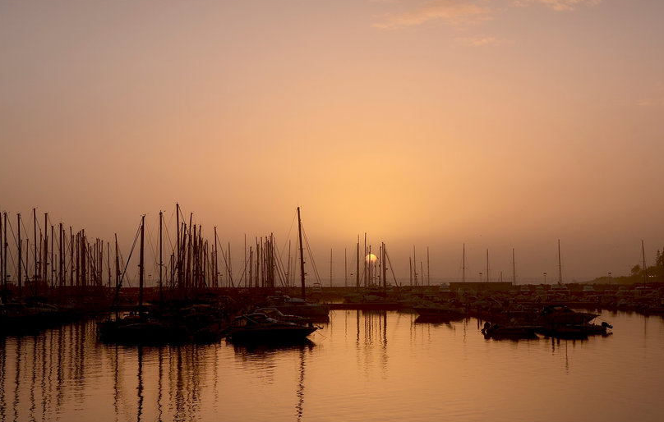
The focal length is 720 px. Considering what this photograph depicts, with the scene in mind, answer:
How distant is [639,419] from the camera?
33.4 metres

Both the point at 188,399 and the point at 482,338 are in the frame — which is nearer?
the point at 188,399

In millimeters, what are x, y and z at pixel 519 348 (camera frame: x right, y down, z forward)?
(15935, 11691, 61023)

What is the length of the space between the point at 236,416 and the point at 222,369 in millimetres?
15292

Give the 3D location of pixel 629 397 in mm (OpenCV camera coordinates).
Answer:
(16072, 10124, 38820)

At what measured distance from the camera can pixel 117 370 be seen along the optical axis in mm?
49361

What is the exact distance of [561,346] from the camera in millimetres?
61615

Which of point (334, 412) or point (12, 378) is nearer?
point (334, 412)

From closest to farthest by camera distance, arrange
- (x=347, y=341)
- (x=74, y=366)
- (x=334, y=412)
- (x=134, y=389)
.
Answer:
1. (x=334, y=412)
2. (x=134, y=389)
3. (x=74, y=366)
4. (x=347, y=341)

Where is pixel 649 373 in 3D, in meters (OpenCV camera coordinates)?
(20.72, 10.65, 46.75)

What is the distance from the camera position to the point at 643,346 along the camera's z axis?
60848 mm

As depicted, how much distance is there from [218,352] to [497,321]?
109ft

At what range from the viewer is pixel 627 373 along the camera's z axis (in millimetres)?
47064

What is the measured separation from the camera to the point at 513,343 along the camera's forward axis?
64.9m

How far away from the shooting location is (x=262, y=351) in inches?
2335

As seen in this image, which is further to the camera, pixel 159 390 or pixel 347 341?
pixel 347 341

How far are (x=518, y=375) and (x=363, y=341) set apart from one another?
77.9 ft

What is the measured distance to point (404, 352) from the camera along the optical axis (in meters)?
59.9

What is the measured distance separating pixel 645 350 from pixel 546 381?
1918 cm

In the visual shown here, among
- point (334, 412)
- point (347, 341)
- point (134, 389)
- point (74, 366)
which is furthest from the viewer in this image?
point (347, 341)

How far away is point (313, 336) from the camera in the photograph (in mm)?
72652

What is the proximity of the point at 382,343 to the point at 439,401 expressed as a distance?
29.1 meters

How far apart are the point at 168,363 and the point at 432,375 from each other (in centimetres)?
1951
